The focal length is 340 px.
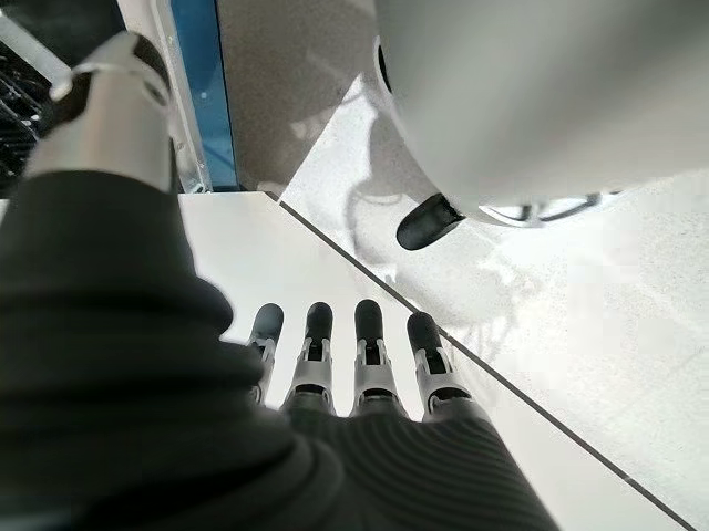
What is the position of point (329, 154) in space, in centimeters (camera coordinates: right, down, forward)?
(-0.2, -17.1, 65.0)

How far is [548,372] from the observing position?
61.5 centimetres

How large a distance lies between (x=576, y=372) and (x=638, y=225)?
25.8 centimetres

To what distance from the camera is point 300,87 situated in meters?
0.646

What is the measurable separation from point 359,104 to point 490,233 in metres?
0.321

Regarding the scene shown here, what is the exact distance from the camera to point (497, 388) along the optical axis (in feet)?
1.717

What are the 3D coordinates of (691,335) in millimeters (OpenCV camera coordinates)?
(556, 140, 550)

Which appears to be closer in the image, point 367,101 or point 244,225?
point 244,225

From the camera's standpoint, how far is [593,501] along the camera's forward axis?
43.6 cm

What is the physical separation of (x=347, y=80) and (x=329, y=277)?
363 millimetres

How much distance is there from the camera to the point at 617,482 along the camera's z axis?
51.8cm

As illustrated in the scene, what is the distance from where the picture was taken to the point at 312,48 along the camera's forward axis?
2.065ft

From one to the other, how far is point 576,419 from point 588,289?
23.5cm

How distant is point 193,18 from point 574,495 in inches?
25.26

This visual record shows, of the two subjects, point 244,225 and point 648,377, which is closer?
point 244,225

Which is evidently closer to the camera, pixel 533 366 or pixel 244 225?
pixel 244 225

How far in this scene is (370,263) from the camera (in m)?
0.662

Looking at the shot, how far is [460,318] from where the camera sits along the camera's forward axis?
0.638m

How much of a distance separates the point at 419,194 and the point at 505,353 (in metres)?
0.322

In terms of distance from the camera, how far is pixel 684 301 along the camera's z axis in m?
0.545

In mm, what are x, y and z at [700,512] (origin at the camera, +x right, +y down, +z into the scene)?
(625, 453, 590)
